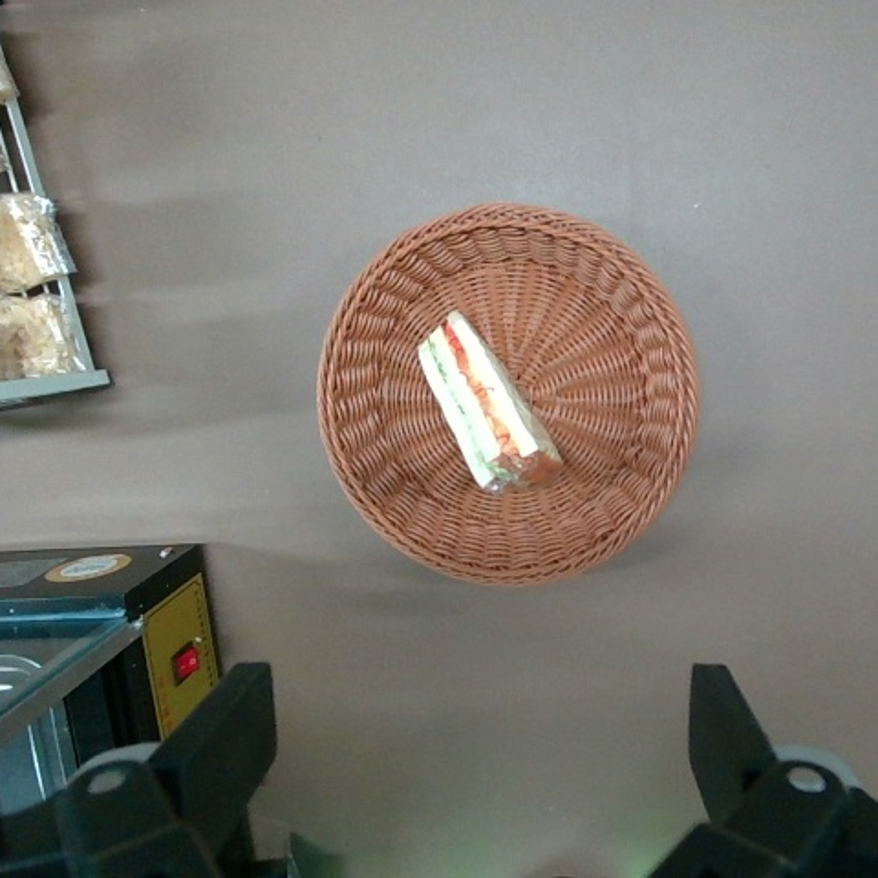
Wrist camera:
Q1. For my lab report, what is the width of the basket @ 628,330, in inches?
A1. Approximately 11.6 inches.

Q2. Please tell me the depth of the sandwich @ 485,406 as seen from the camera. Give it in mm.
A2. Close to 506 millimetres.

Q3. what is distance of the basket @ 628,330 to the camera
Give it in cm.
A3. The camera is 56.8 centimetres from the basket @ 628,330.

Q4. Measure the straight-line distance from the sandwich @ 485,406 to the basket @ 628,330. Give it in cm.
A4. About 14.1 centimetres, straight-line.

